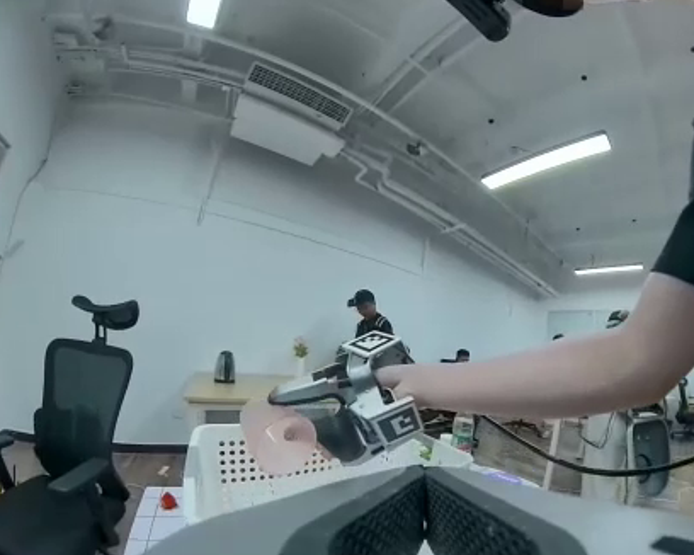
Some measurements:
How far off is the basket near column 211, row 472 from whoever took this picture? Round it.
Approximately 1ft
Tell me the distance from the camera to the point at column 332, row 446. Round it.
Approximately 1ft
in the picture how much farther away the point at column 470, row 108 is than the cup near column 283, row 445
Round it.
Approximately 7ft
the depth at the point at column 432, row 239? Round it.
Approximately 12ft
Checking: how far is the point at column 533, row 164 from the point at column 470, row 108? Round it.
Approximately 3ft
